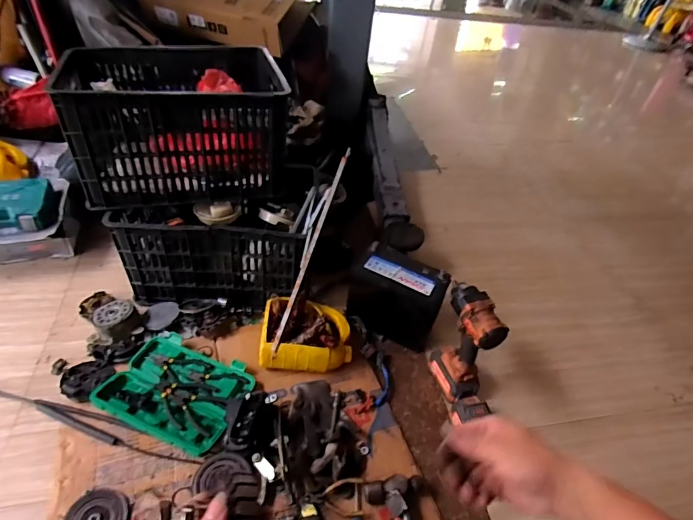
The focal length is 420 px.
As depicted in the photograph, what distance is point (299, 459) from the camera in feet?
2.871

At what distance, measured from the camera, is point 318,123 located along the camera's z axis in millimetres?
1555

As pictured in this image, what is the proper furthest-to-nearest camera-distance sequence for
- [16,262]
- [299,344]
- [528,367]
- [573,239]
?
1. [573,239]
2. [16,262]
3. [528,367]
4. [299,344]

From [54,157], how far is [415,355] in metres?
1.374

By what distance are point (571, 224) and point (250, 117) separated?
1.214m

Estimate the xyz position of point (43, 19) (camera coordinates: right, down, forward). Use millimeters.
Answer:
(-1017, -808, 1410)

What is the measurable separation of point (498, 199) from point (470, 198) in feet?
0.354

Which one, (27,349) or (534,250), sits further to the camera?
(534,250)

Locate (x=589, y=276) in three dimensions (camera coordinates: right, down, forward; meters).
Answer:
(0.841, 0.056, 1.453)

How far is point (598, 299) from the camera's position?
4.642ft

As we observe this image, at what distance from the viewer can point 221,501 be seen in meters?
0.324

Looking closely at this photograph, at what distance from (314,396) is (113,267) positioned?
2.441 feet

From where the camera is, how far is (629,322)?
1249mm

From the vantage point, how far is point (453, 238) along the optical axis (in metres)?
1.525

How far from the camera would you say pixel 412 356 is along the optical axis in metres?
1.134

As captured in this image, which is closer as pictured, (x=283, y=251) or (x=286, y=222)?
(x=283, y=251)

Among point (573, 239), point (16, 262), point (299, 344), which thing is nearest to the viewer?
point (299, 344)

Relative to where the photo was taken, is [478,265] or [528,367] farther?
[478,265]

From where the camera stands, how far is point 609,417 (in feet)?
3.802

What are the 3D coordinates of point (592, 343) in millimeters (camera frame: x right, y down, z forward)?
(701, 239, 1199)

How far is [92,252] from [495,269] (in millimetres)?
1326

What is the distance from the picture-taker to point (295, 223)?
116.9cm

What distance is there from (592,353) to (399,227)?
0.657 m
